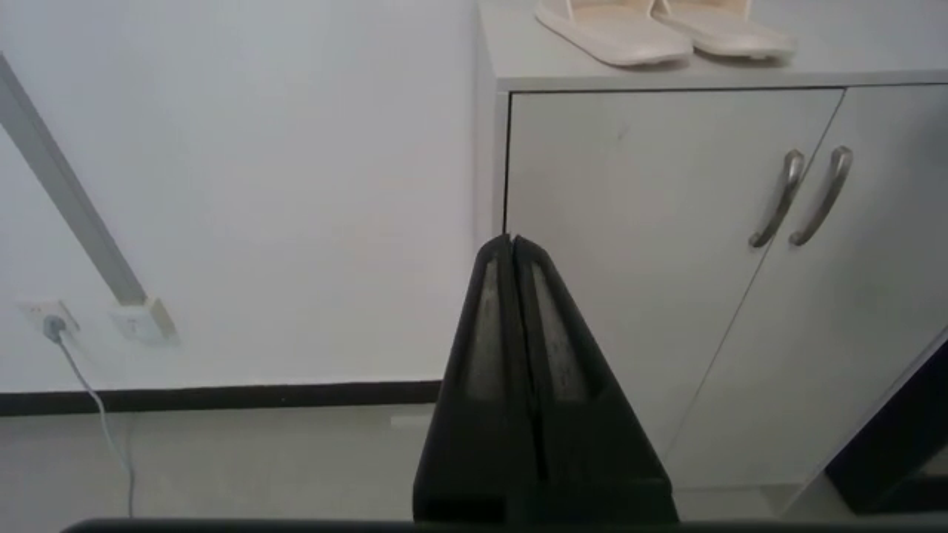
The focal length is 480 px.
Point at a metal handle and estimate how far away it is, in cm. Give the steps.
Location: (791, 176)
Endpoints: (759, 246), (800, 152)
Size in pixels = √((800 − 759)² + (246 − 152)²) = 103 px
True size ≈ 8.2 cm
Distance from the camera = focal length × true size / size in pixels = 480 × 8.2 / 103 = 38.2 cm
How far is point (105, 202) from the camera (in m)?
0.641
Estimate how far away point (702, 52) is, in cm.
34.5
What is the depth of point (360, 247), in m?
0.709
